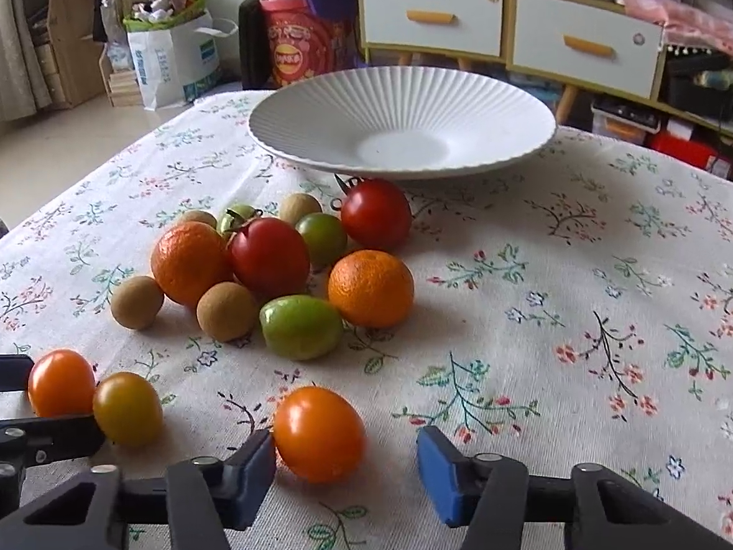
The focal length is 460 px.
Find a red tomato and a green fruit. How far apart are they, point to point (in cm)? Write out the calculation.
Red tomato: pixel (270, 258), depth ≈ 19.8 cm
Green fruit: pixel (301, 328), depth ≈ 17.9 cm
Gap in the image plane ≈ 3.4 cm
Depth gap = 19.8 − 17.9 = 1.9 cm
Distance = √(gap in the image plane² + depth gap²) = √(3.4² + 1.9²) = 3.9 cm
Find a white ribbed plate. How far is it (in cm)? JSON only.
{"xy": [377, 121], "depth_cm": 32.9}
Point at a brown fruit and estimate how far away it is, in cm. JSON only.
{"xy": [135, 303], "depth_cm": 20.0}
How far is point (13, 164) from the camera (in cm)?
128.8
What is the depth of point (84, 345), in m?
0.21
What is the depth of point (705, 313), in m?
0.19
